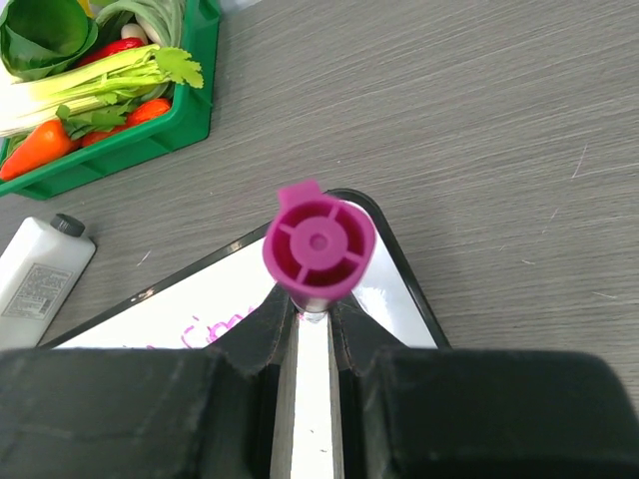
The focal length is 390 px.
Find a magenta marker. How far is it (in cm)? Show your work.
Location: (320, 239)
Endpoints: (271, 222), (360, 279)
Apparent size = sqrt((360 - 271)^2 + (279 - 222)^2) = 106 px
Physical size: about 1.7 cm
Distance = focal length * physical size / apparent size = 390 * 1.7 / 106 = 6.3 cm
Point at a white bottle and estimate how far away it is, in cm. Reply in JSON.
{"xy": [45, 258], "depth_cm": 45.0}
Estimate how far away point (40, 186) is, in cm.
53.9
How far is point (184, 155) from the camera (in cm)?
47.1
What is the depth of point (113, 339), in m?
0.240
